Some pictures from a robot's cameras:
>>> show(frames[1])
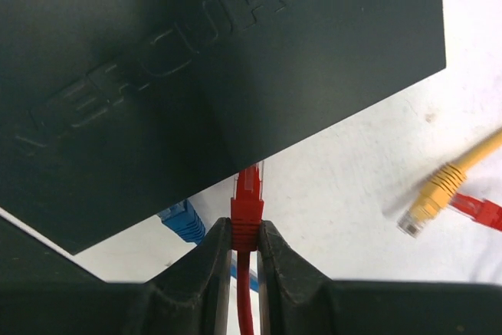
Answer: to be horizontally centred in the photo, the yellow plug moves left.
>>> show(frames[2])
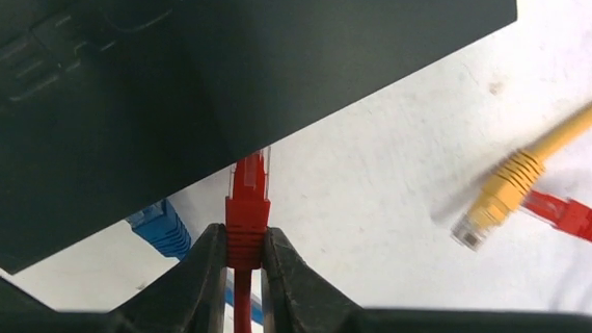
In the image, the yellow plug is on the right.
